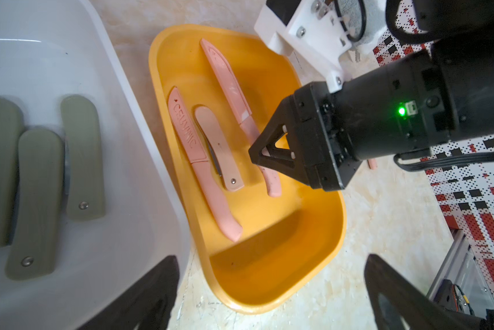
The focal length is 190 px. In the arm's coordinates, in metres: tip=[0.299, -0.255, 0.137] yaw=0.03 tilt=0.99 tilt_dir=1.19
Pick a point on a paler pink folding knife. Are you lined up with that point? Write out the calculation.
Paler pink folding knife: at (217, 143)
Spot straight below the gripper: (204, 254)
Gap right in the picture ≈ -0.002 m
Gap up in the picture ≈ 0.109 m
Picture right, in the arm's axes = (cos(yaw), sin(yaw)) = (cos(0.03), sin(0.03)) = (1.000, 0.030)
Picture up, in the arm's axes = (-sin(yaw), cos(yaw)) = (-0.030, 1.000)
Move = gap right × picture right + gap up × picture up = -0.002 × (1.000, 0.030) + 0.109 × (-0.030, 1.000) = (-0.005, 0.109) m
Goal = tip + move = (0.299, -0.255) + (-0.005, 0.109) = (0.294, -0.146) m
Distance to move = √((-0.005)² + 0.109²) = 0.109 m
Lined up (within 0.02 m)? 0.109 ≥ 0.02, so no
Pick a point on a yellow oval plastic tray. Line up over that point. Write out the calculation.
Yellow oval plastic tray: at (335, 242)
Spot straight below the gripper: (204, 254)
Gap right in the picture ≈ 0.120 m
Gap up in the picture ≈ 0.010 m
Picture right, in the arm's axes = (cos(yaw), sin(yaw)) = (cos(0.03), sin(0.03)) = (1.000, 0.030)
Picture up, in the arm's axes = (-sin(yaw), cos(yaw)) = (-0.030, 1.000)
Move = gap right × picture right + gap up × picture up = 0.120 × (1.000, 0.030) + 0.010 × (-0.030, 1.000) = (0.120, 0.014) m
Goal = tip + move = (0.299, -0.255) + (0.120, 0.014) = (0.419, -0.241) m
Distance to move = √(0.120² + 0.014²) = 0.121 m
Lined up before the move (within 0.02 m)? 0.121 ≥ 0.02, so no
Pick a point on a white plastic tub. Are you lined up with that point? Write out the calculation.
White plastic tub: at (134, 110)
Spot straight below the gripper: (204, 254)
Gap right in the picture ≈ -0.077 m
Gap up in the picture ≈ 0.090 m
Picture right, in the arm's axes = (cos(yaw), sin(yaw)) = (cos(0.03), sin(0.03)) = (1.000, 0.030)
Picture up, in the arm's axes = (-sin(yaw), cos(yaw)) = (-0.030, 1.000)
Move = gap right × picture right + gap up × picture up = -0.077 × (1.000, 0.030) + 0.090 × (-0.030, 1.000) = (-0.080, 0.088) m
Goal = tip + move = (0.299, -0.255) + (-0.080, 0.088) = (0.219, -0.167) m
Distance to move = √((-0.080)² + 0.088²) = 0.119 m
Lined up (within 0.02 m)? 0.119 ≥ 0.02, so no
